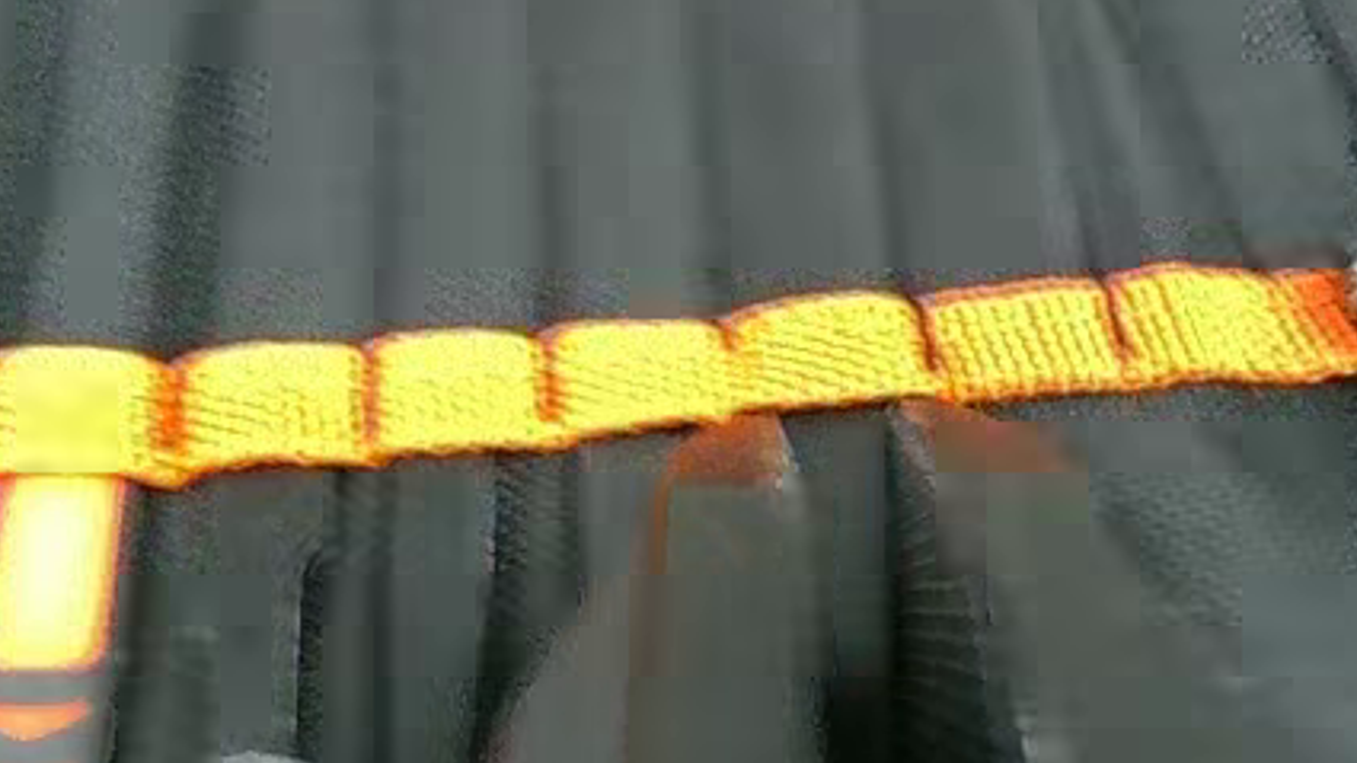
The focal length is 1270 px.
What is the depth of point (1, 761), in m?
0.084
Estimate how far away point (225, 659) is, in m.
0.092
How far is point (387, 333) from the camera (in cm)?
10.6
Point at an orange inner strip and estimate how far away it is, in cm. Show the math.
Location: (52, 528)
Opposite edges: (36, 667), (55, 476)
Size in the image = √((55 - 36)² + (667 - 476)²) = 192 px
Physical size ≈ 1.4 cm
Depth = focal length × physical size / size in the image = 1270 × 1.4 / 192 = 9.3 cm
